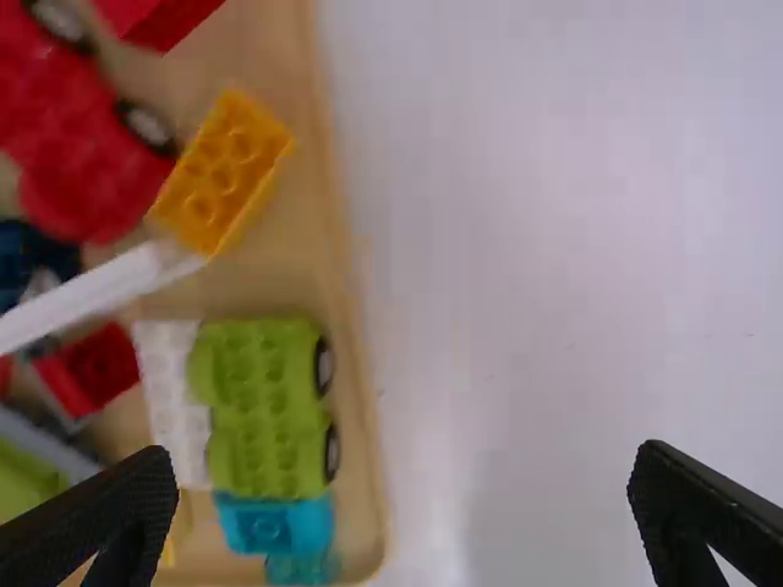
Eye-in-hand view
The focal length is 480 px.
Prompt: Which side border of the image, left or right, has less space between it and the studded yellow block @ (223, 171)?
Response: left

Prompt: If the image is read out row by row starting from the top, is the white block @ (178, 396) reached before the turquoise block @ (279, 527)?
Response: yes

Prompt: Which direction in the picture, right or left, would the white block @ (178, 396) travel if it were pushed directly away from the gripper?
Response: left

